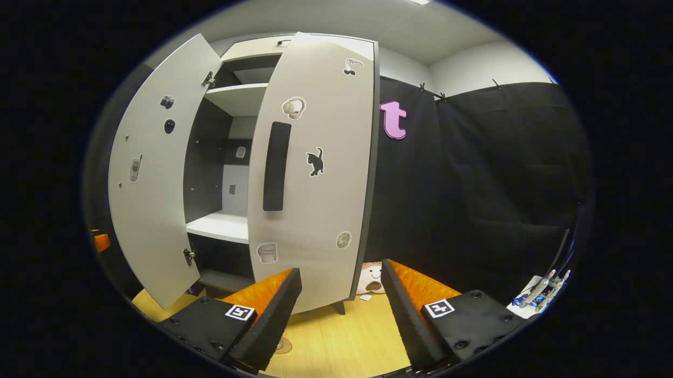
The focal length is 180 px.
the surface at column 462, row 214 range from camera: 33.6 in
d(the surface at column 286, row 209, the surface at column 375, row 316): 21.2 in
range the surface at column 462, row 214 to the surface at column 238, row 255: 48.8 in
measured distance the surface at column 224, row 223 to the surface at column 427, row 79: 89.1 in
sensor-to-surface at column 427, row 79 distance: 53.4 in
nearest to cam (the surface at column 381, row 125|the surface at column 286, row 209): the surface at column 286, row 209
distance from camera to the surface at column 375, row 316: 17.0 in
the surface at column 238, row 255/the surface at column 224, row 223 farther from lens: the surface at column 238, row 255
